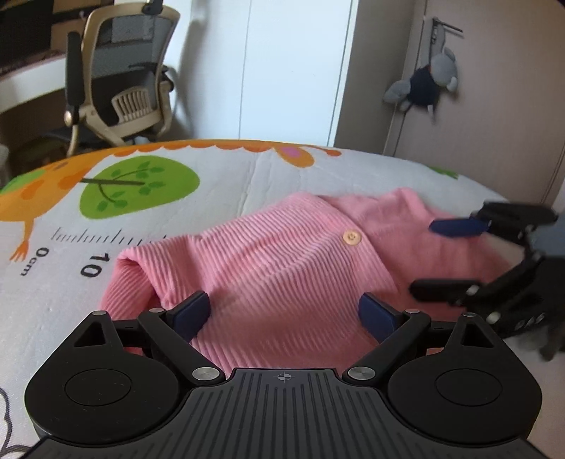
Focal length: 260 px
what depth is the pink ribbed cardigan @ [275, 268] at
[centimetres] Roughly is fine.
Approximately 15 cm.
Measured from the camera, is the printed bedspread @ [212, 170] farther than the grey plush toy @ [427, 85]? (yes/no)
No.
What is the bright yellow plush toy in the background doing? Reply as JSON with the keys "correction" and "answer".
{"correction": "the plush toy is grey, not bright yellow", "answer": "it is hanging up"}
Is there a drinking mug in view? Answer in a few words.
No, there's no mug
Is pixel [158, 52] further away from the camera than pixel [305, 164]? (yes/no)
Yes.
Looking at this photo, what's the depth of the round tan button @ [350, 237]? [centimetres] Roughly is fine.
Approximately 18 cm.
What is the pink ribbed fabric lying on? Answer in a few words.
A white printed surface
